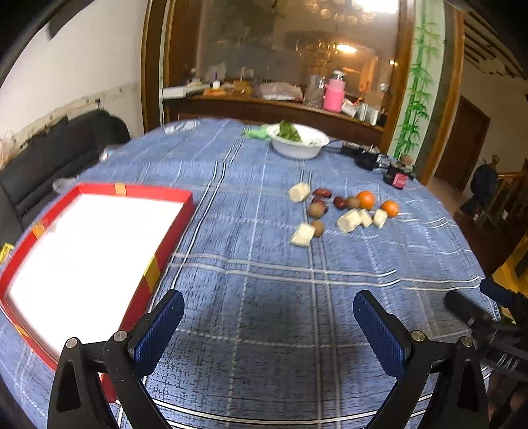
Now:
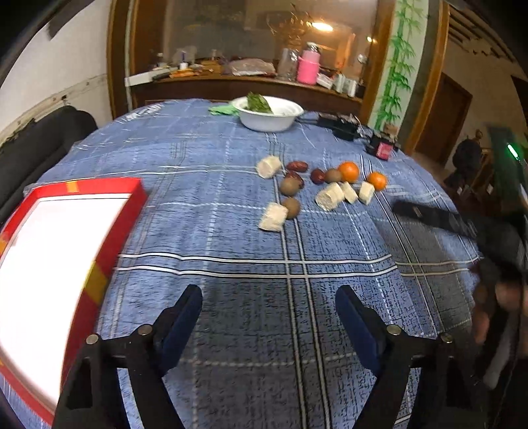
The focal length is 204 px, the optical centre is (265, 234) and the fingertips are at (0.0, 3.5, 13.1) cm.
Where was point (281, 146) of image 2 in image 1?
[309, 173]
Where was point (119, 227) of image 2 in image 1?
[175, 230]
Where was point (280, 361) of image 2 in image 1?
[303, 344]
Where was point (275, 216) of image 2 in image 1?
[303, 234]
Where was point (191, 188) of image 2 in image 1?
[234, 205]
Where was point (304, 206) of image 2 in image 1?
[327, 227]
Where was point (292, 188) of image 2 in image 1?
[318, 212]
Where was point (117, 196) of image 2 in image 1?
[170, 204]
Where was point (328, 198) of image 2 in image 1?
[347, 222]
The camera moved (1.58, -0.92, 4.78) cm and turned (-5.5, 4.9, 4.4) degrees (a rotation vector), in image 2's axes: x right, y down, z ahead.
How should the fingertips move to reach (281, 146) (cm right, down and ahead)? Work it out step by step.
Same point in image 1: (309, 173)
Lens distortion: small
Corrected for the turn = (309, 173) rotated by (5.5, -4.9, -4.4) degrees = (287, 149)
Disparity in x = 287 - 281 = 6 px, too small to triangulate
Estimated depth: about 31.3 cm
Right of the camera: about 2.8 cm
Down from the camera: about -14.5 cm
Offset = (right, down, depth) - fingertips = (2.8, -14.5, 31.3) - (0.0, 3.5, 13.1) = (2.8, -18.0, 18.2) cm
Would the fingertips close on that exact spot? no
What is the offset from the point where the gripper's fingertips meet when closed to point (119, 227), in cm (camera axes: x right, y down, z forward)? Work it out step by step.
Same point in image 1: (175, 230)
Lens distortion: too large to triangulate
Estimated depth: about 15.5 cm
Right of the camera: about -13.6 cm
Down from the camera: about -0.7 cm
Offset = (right, down, depth) - fingertips = (-13.6, -0.7, 15.5) - (0.0, 3.5, 13.1) = (-13.6, -4.2, 2.4) cm
Would the fingertips close on that exact spot? no
